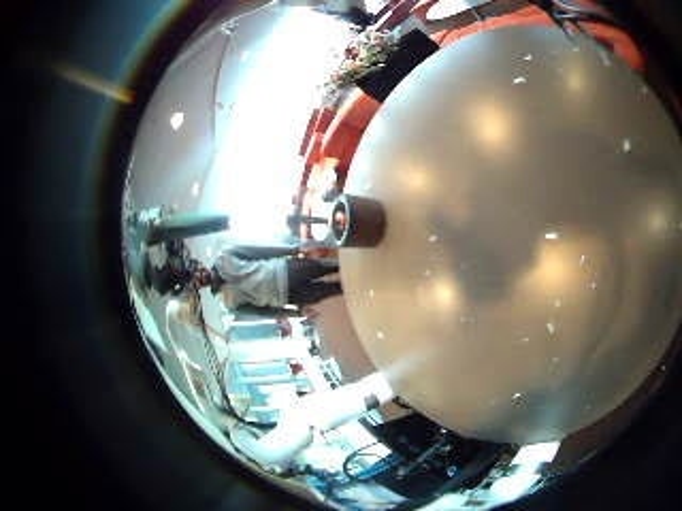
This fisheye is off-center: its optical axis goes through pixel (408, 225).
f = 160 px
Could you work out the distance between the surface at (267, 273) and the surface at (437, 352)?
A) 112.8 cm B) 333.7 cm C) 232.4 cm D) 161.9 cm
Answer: A
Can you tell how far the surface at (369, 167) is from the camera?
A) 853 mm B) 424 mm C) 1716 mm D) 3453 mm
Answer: B
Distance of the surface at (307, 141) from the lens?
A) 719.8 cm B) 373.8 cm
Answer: B
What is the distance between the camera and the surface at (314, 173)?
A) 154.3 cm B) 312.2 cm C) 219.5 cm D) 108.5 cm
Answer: C
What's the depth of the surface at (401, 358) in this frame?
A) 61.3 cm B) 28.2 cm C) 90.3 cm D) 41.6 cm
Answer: B
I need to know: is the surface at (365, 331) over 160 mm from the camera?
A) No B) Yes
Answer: B
